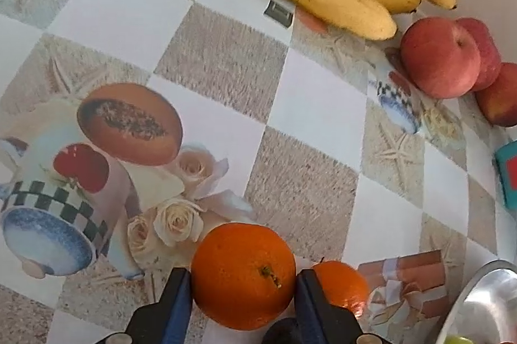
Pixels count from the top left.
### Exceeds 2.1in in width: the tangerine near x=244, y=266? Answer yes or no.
No

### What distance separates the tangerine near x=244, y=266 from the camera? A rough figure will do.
0.11m

